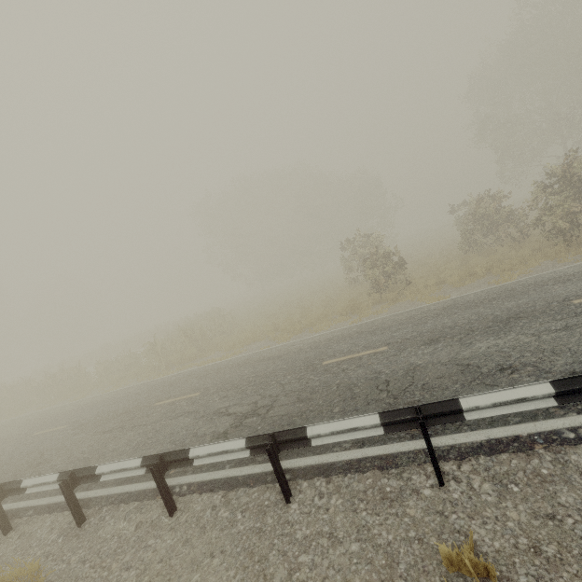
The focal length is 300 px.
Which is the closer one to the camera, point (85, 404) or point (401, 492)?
point (401, 492)

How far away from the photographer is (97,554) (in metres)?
4.49

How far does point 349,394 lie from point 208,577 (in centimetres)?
360

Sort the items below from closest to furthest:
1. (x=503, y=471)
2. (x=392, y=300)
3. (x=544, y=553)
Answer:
1. (x=544, y=553)
2. (x=503, y=471)
3. (x=392, y=300)

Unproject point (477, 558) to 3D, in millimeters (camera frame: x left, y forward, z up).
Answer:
(-1616, 2561, -2313)

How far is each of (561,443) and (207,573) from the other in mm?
4499

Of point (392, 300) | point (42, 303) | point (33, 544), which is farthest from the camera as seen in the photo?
point (42, 303)

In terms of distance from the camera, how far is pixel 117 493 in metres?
5.66

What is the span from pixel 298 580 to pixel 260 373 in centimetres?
617

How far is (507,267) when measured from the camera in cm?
1184

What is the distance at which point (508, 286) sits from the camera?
30.7ft

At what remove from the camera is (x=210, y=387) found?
31.3 ft

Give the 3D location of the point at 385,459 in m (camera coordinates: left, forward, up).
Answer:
(-1.34, 4.18, -2.37)

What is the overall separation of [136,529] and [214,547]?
1.72 m

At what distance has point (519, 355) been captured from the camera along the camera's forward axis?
5.29 m

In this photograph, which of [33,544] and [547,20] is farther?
[547,20]

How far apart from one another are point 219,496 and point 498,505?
3.83 meters

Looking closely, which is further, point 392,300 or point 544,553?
point 392,300

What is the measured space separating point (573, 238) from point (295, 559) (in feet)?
48.7

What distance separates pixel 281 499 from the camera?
427 centimetres
